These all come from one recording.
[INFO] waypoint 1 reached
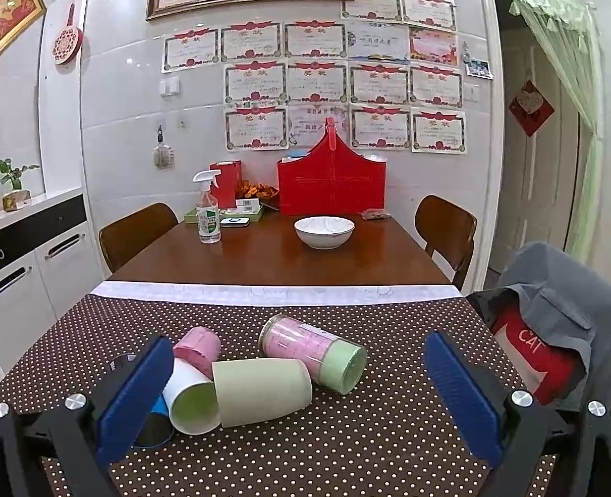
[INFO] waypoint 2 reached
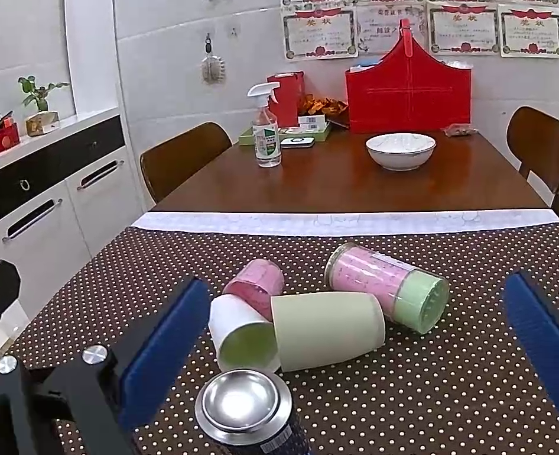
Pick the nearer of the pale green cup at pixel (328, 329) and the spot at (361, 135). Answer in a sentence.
Between the pale green cup at pixel (328, 329) and the spot at (361, 135), the one closer to the camera is the pale green cup at pixel (328, 329).
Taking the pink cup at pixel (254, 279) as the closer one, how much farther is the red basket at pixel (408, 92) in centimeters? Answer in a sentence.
The additional distance from the camera to the red basket at pixel (408, 92), beyond the pink cup at pixel (254, 279), is 64.0 cm.
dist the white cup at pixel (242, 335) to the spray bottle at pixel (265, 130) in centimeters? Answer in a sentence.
The vector from the white cup at pixel (242, 335) to the spray bottle at pixel (265, 130) has a length of 68.2 cm.
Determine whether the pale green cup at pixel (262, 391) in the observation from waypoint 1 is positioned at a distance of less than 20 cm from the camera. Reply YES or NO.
NO.
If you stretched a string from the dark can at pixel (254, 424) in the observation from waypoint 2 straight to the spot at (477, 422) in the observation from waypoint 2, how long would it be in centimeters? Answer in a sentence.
The vector from the dark can at pixel (254, 424) in the observation from waypoint 2 to the spot at (477, 422) in the observation from waypoint 2 has a length of 20.7 cm.
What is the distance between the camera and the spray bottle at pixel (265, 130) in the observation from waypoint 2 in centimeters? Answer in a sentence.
Seen from the camera, the spray bottle at pixel (265, 130) in the observation from waypoint 2 lies at a depth of 93.4 cm.
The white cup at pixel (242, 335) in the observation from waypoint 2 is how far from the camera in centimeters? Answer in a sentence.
Relative to the camera, the white cup at pixel (242, 335) in the observation from waypoint 2 sits at a depth of 35.3 cm.
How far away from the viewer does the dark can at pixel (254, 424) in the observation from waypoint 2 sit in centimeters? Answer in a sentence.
Relative to the camera, the dark can at pixel (254, 424) in the observation from waypoint 2 sits at a depth of 20.1 cm.
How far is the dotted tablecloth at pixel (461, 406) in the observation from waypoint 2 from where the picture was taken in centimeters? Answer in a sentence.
From where the picture was taken, the dotted tablecloth at pixel (461, 406) in the observation from waypoint 2 is about 28.5 cm away.
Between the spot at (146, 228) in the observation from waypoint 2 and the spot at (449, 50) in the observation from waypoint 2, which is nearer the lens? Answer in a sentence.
Comparing the spot at (449, 50) in the observation from waypoint 2 and the spot at (146, 228) in the observation from waypoint 2, the smaller distance from the camera belongs to the spot at (146, 228) in the observation from waypoint 2.
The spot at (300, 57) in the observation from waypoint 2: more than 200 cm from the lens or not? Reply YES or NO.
NO.
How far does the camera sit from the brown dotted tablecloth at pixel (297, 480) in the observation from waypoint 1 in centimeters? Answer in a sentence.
Looking through the camera, the brown dotted tablecloth at pixel (297, 480) in the observation from waypoint 1 is about 25.5 cm away.
